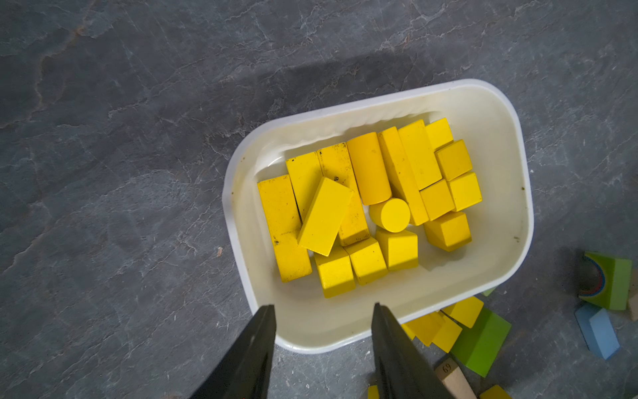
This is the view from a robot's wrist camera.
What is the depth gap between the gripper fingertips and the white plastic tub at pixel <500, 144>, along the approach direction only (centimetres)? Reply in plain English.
In the pointing direction, the distance still to close between the jaws and the white plastic tub at pixel <500, 144> is 13.4 cm.
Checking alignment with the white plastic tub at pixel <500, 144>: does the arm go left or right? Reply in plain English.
To reach the white plastic tub at pixel <500, 144>, the hand has to go right.
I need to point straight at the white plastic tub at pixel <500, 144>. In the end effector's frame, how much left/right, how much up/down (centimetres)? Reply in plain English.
The in-plane displacement from the gripper axis to the white plastic tub at pixel <500, 144> amounts to 16.0 cm right and 3.5 cm up.
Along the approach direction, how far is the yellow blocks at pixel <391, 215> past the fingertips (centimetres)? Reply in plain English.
Along the gripper's pointing direction, the yellow blocks at pixel <391, 215> lies ahead of the fingertips by 11.3 cm.
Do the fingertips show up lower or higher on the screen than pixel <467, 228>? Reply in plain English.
The fingertips are lower in the frame.
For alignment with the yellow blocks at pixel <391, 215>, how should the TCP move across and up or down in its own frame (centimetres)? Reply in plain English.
Aligning the claw with the yellow blocks at pixel <391, 215> in the tool frame takes 6.4 cm right and 2.1 cm down.
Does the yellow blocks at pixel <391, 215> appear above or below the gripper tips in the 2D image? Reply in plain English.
In the 2D image, the yellow blocks at pixel <391, 215> is above the gripper tips.
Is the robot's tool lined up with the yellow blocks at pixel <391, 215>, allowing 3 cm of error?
no
